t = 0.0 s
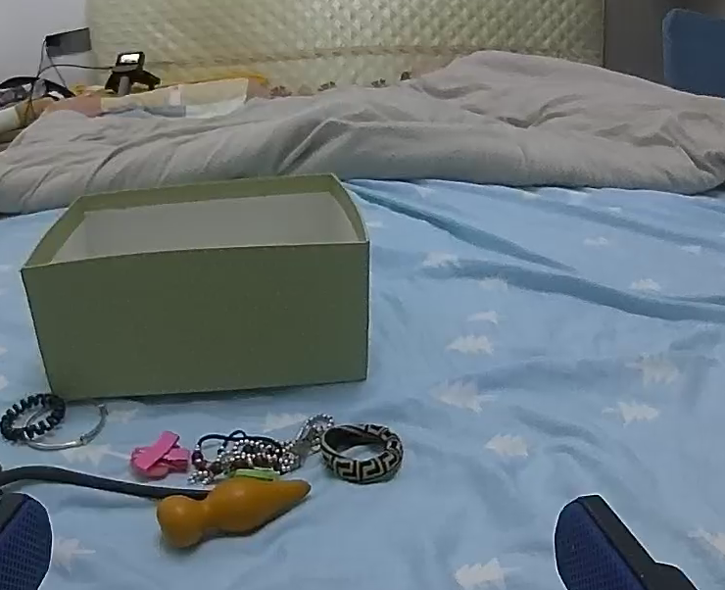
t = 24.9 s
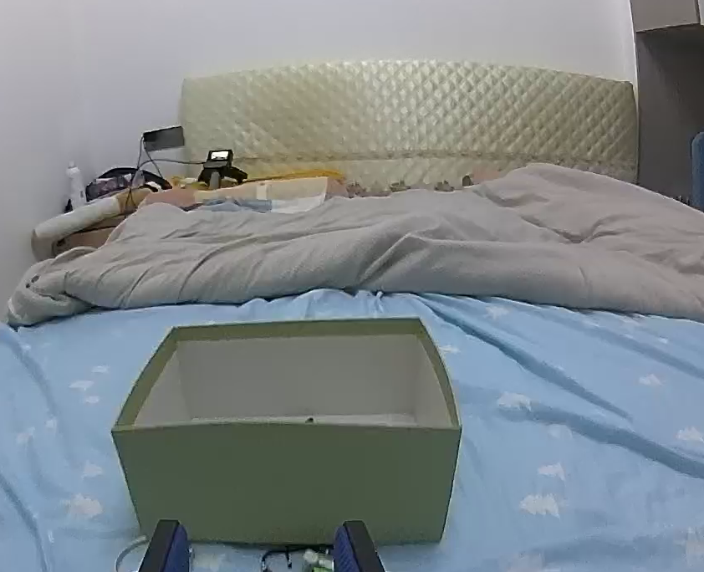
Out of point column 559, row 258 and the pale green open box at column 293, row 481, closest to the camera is the pale green open box at column 293, row 481.
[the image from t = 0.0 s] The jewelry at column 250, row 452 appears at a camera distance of 35.8 cm.
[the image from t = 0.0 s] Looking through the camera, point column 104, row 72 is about 175.7 cm away.
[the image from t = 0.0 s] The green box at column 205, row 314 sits 39.0 cm from the camera.
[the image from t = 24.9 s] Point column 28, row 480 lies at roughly 39.8 cm from the camera.
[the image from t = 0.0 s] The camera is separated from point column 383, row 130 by 88.2 cm.
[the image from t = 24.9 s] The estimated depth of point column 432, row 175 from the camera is 183.7 cm.
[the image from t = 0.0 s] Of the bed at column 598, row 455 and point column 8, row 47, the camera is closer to the bed at column 598, row 455.
